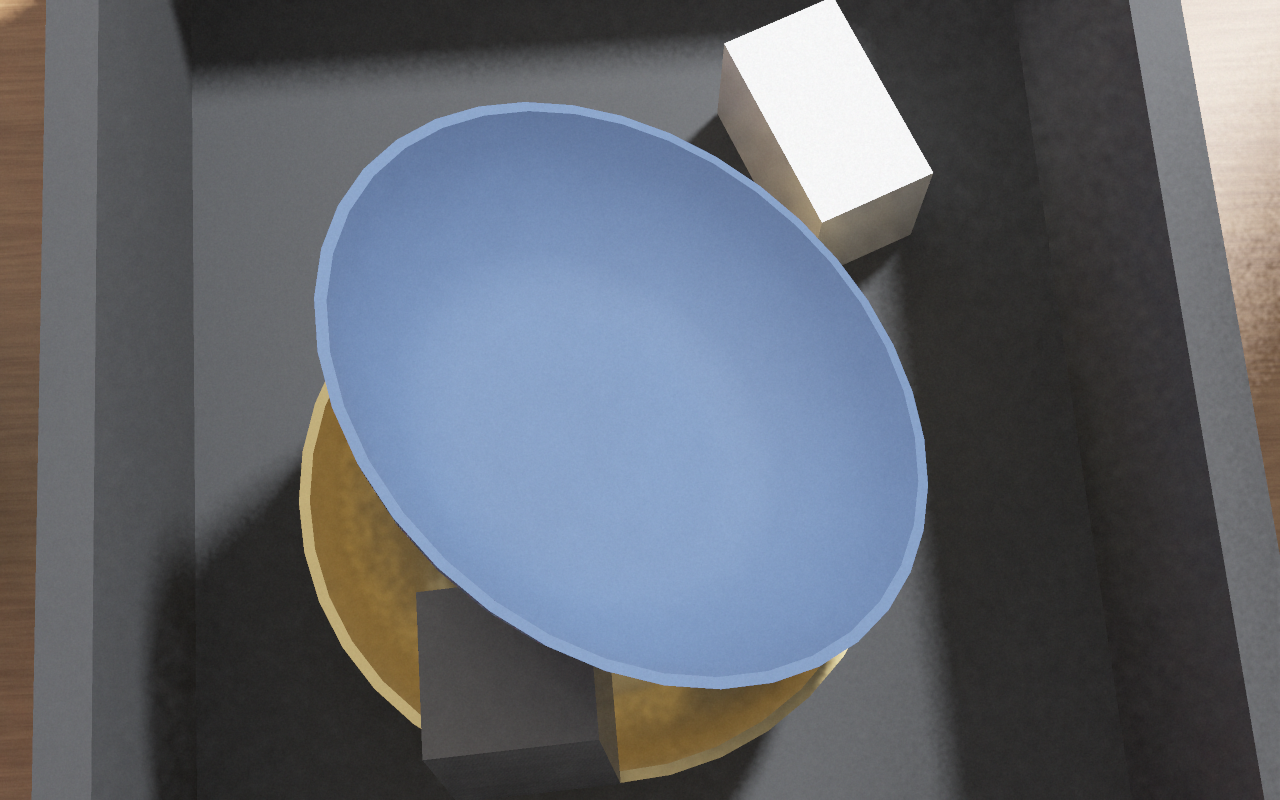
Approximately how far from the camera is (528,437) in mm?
494

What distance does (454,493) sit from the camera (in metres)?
0.47

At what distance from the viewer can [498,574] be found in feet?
1.51

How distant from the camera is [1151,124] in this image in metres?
0.50

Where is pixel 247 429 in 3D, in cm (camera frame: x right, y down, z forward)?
(-12.1, 0.9, 60.0)

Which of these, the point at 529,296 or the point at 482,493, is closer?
the point at 482,493

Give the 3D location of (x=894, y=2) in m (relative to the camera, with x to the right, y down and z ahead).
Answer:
(0.085, -0.132, 0.646)

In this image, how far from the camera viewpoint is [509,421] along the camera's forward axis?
494 mm

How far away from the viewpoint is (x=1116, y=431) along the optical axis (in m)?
0.56

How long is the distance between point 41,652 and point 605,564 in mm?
137

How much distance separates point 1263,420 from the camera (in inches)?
23.86

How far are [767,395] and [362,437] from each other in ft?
0.43

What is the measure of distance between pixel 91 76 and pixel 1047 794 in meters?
0.34

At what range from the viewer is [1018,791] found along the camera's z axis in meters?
0.57

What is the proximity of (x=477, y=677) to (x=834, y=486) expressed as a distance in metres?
0.11

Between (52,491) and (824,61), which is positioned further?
(824,61)
